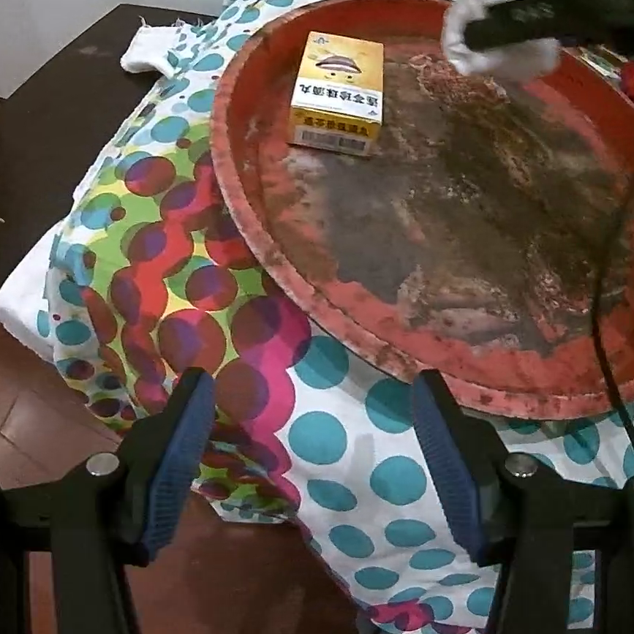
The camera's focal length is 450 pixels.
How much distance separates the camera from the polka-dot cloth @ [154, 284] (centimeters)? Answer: 20.4 cm from the camera.
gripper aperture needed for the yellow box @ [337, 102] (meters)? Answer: Approximately 0.051 m.
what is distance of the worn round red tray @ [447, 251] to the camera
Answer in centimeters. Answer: It's 23.0 cm away.
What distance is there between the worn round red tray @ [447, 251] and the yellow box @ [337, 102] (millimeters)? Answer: It's about 100 mm.
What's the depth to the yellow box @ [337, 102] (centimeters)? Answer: Somewhere near 23.8 cm.
